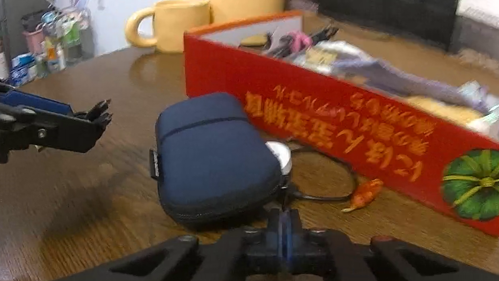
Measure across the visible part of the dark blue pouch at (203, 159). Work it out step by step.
Actual size ≈ 7.1 cm
Endpoints: (154, 177), (263, 139)
Size in the image = √((263 - 154)² + (177 - 139)²) = 115 px
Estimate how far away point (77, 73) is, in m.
0.365
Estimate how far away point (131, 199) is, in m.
0.183
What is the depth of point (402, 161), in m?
0.201
